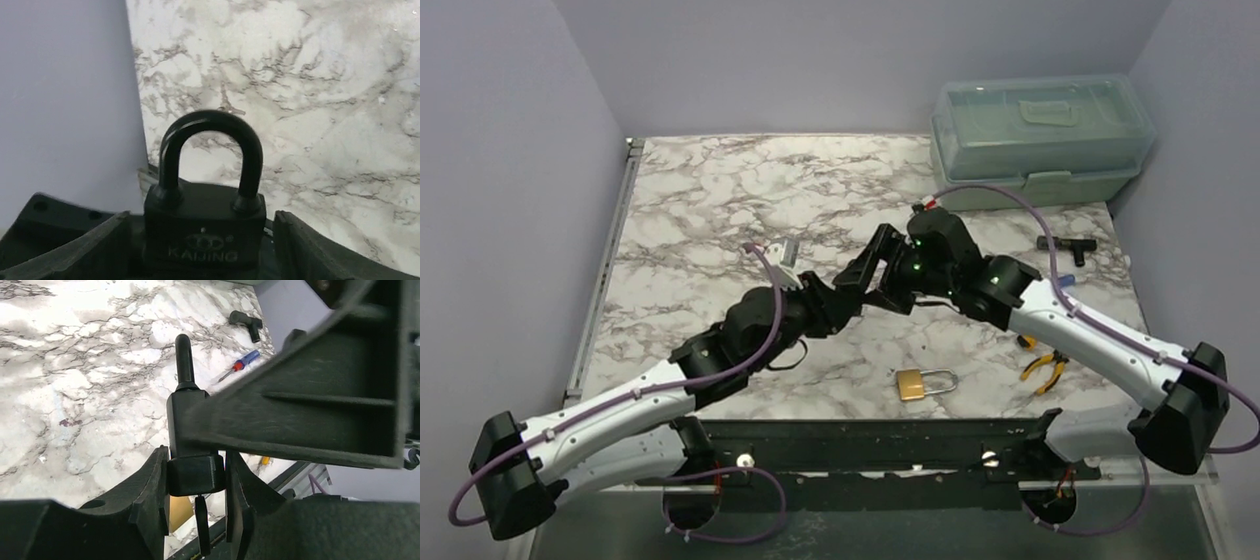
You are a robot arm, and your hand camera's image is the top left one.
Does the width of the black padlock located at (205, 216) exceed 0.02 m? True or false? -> true
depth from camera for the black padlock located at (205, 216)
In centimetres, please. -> It's about 12.7 cm away.
